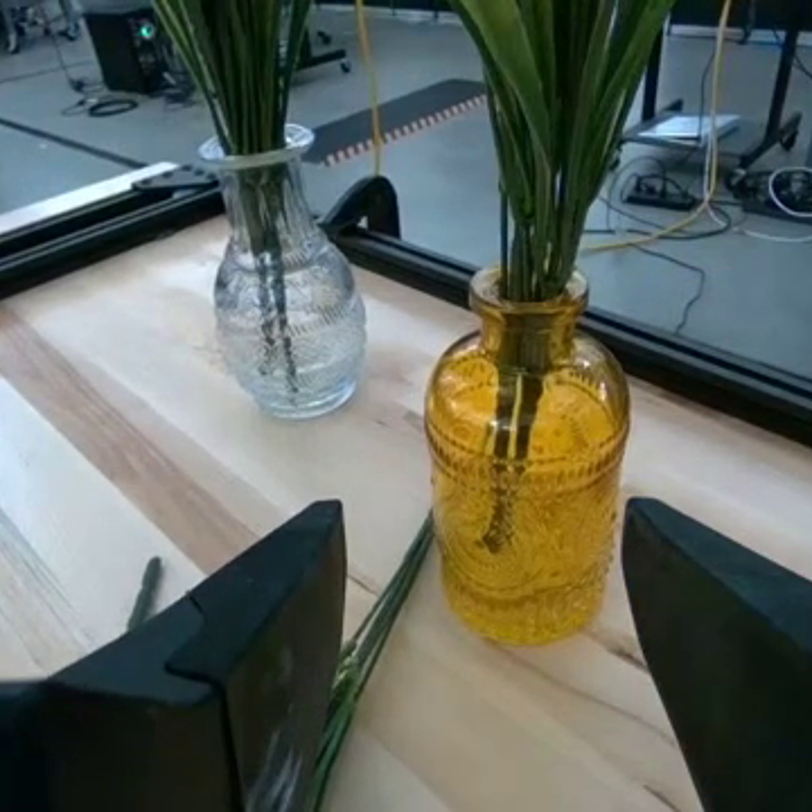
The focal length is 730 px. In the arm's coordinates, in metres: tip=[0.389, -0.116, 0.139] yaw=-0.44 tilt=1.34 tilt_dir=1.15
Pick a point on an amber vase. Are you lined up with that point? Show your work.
Amber vase: pixel (526, 413)
Going straight down, the gripper lands: below the image
Error right in the image ≈ 0.015 m
Error up in the image ≈ 0.094 m
Image right, in the arm's axes = (cos(yaw), sin(yaw)) = (cos(-0.44), sin(-0.44)) = (0.905, -0.426)
Image up, in the arm's axes = (-sin(yaw), cos(yaw)) = (0.426, 0.905)
Move = error right × image right + error up × image up = 0.015 × (0.905, -0.426) + 0.094 × (0.426, 0.905) = (0.054, 0.079) m
Target = tip + move = (0.389, -0.116) + (0.054, 0.079) = (0.443, -0.037) m
Distance to move = √(0.054² + 0.079²) = 0.096 m
Lined up (within 0.02 m)? 0.096 ≥ 0.02, so no
